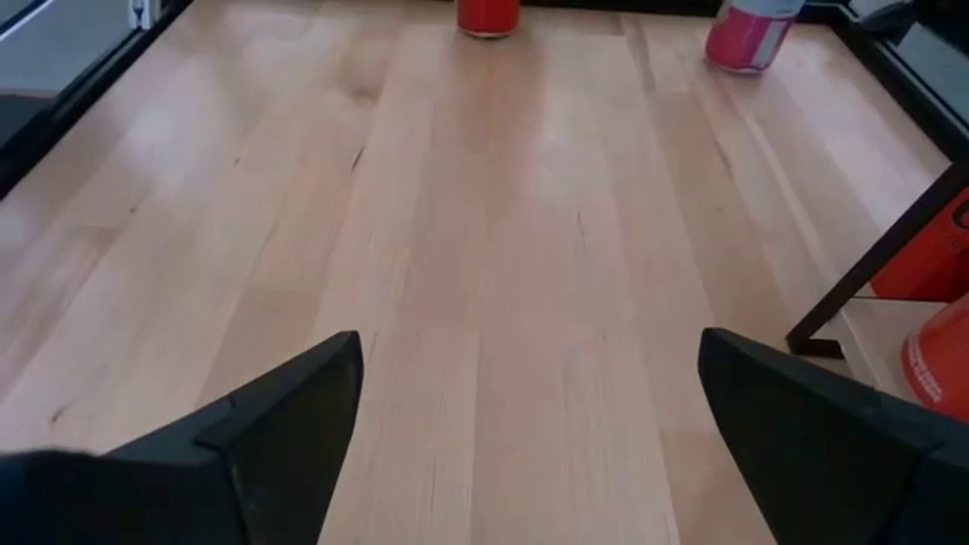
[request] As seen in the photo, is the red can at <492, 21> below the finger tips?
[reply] No.
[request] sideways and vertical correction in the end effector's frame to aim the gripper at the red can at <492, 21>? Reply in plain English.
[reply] To line the gripper up with the red can at <492, 21> in its own frame, it should move 2 mm to the left and 117 mm up.
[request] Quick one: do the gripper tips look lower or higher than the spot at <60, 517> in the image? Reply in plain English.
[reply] In the image, the gripper tips appear higher than the spot at <60, 517>.
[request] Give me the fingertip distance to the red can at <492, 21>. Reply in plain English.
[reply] The gap between the jaw tips and the red can at <492, 21> is about 448 mm.
